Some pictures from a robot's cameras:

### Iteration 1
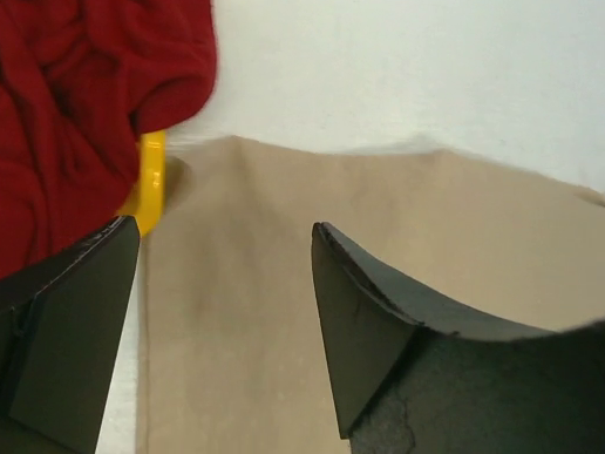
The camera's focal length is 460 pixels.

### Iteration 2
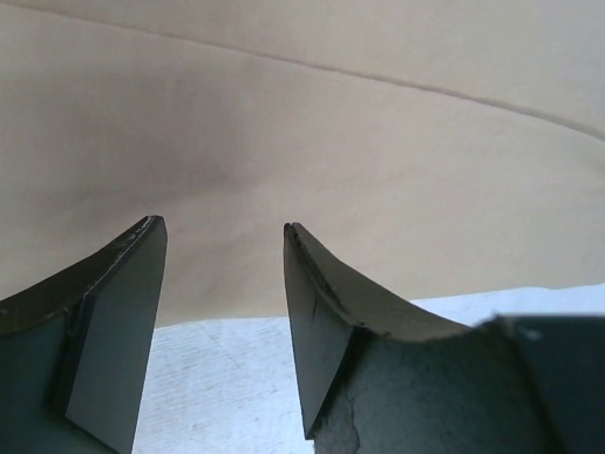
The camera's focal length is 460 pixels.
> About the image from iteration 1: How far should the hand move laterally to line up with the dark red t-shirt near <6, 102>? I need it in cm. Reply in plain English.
Lining my fingers up with the dark red t-shirt near <6, 102> takes a sideways move of 11 centimeters left.
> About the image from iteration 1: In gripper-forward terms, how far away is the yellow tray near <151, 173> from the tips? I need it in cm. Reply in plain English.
The forward offset of the yellow tray near <151, 173> from the gripper's fingertips along the gripper's pointing direction is 8 centimeters.
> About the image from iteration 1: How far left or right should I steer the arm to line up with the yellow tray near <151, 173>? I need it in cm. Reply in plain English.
Taken left-right from the claw, the yellow tray near <151, 173> is located 4 centimeters left.
